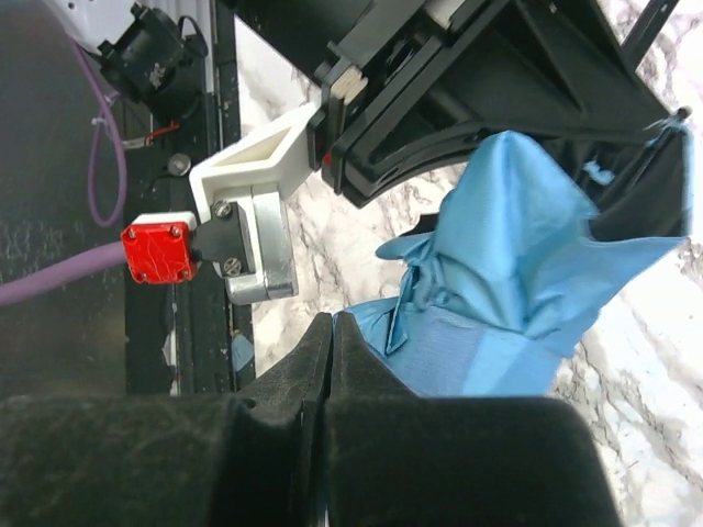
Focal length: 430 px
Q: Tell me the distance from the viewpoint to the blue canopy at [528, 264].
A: about 13.4 centimetres
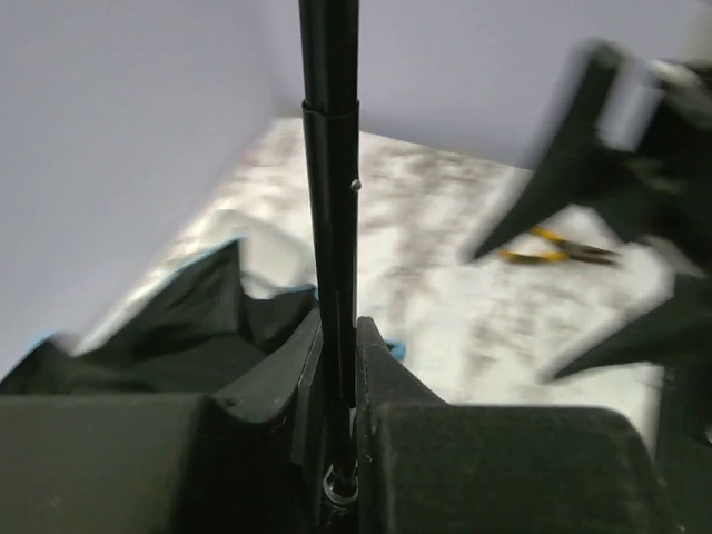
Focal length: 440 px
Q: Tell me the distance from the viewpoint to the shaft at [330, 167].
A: about 7.3 centimetres
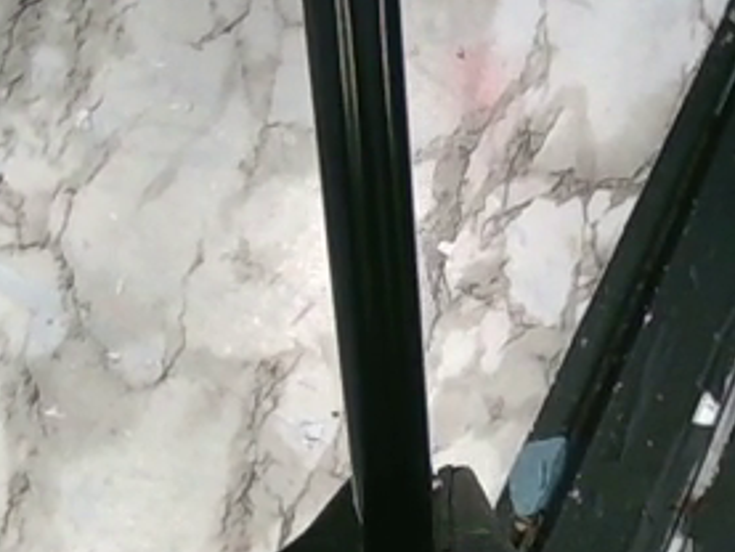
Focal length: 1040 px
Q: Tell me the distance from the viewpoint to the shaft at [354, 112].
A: about 8.7 centimetres
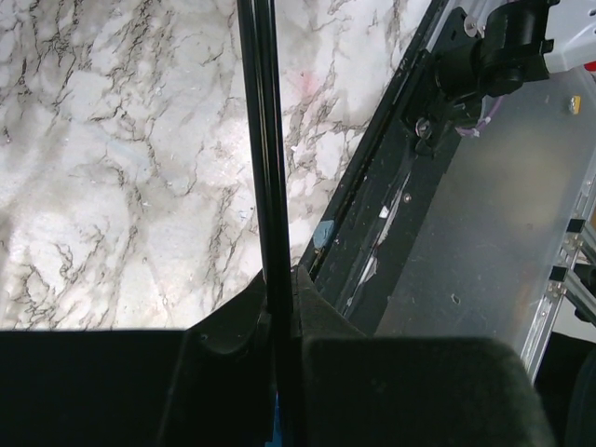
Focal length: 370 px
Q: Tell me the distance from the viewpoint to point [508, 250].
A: about 63.7 centimetres
